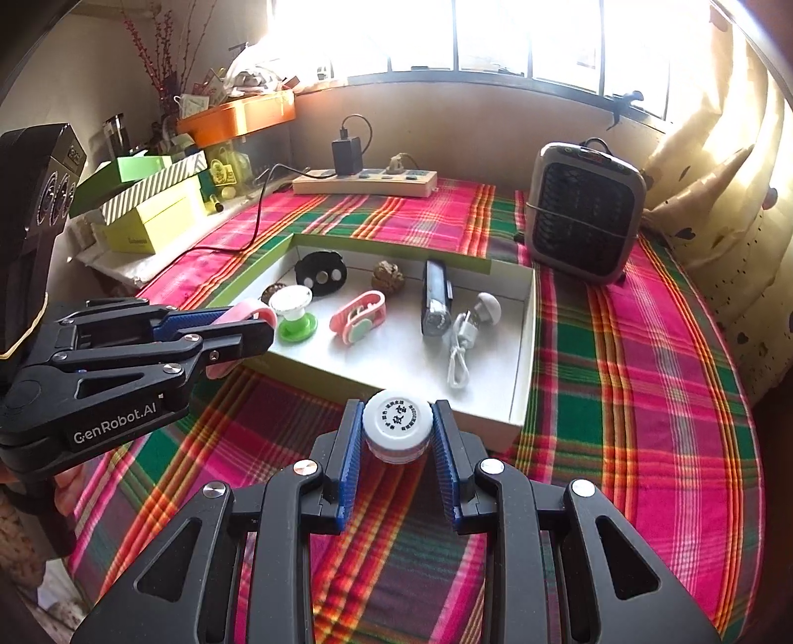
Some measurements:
Q: Along the camera axes (x right, y down, z forward), how far is the pink clip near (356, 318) from the camera in each direction? Give signed values in millimetres.
A: (-28, -10, 224)
Q: in camera coordinates (x right, y down, z forward), what is the position of the brown wrinkled nut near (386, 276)? use millimetres.
A: (-6, -47, 250)
